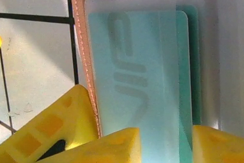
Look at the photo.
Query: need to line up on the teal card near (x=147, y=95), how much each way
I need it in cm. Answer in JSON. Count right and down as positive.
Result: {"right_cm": -0.7, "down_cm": -0.9}
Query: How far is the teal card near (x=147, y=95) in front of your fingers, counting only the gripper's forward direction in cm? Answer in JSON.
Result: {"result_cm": 1.5}
